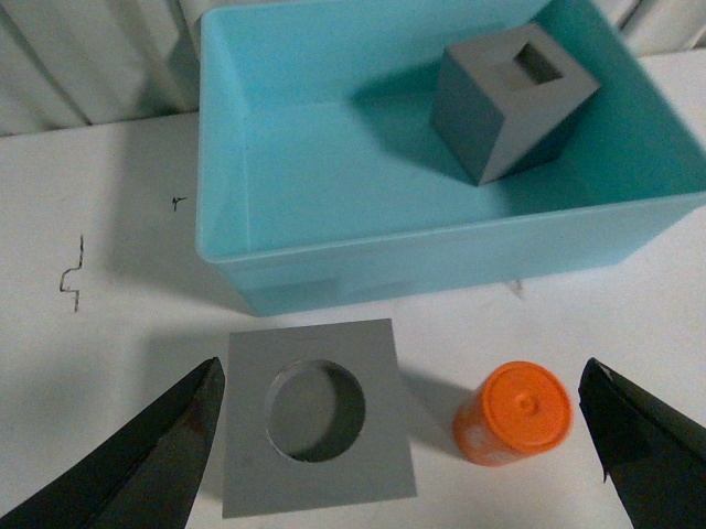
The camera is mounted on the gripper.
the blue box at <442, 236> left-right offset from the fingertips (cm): 4.2 to the right
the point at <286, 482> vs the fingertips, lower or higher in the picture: lower
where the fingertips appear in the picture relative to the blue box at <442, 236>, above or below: below
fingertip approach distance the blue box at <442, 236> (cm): 14.7
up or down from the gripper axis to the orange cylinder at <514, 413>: down
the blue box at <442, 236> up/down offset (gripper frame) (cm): 3.8 down
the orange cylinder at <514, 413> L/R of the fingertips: right
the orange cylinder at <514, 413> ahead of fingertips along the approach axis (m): 0.077
